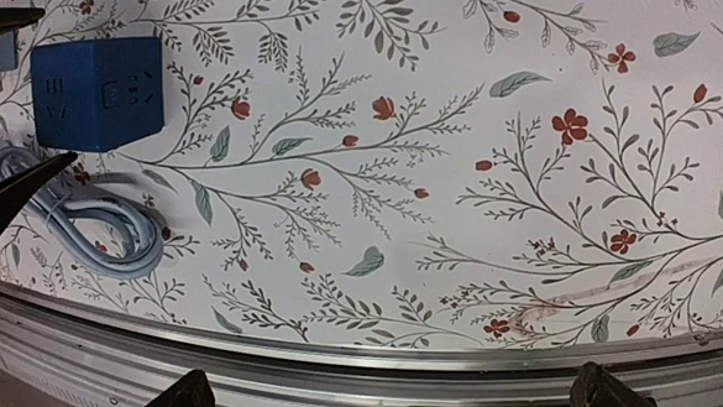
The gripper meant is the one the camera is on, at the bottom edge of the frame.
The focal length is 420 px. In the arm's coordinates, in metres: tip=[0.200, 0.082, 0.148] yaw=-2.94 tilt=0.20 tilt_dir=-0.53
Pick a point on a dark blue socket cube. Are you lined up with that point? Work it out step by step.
Dark blue socket cube: pixel (95, 88)
Spot straight below the gripper: (428, 200)
Offset right in the image ~ -0.157 m
Offset up in the image ~ 0.074 m
Image right, in the arm's axes = (cos(yaw), sin(yaw)) = (cos(-2.94), sin(-2.94)) = (-0.980, -0.200)
Image up, in the arm's axes = (-sin(yaw), cos(yaw)) = (0.200, -0.980)
Move = offset right * image right + offset up * image up = -0.157 * (-0.980, -0.200) + 0.074 * (0.200, -0.980) = (0.169, -0.041) m
Goal = tip + move = (0.200, 0.082) + (0.169, -0.041) = (0.369, 0.041) m
Distance to move = sqrt(0.169**2 + (-0.041)**2) = 0.174 m
Lined up (within 0.02 m)? 0.174 >= 0.02, so no
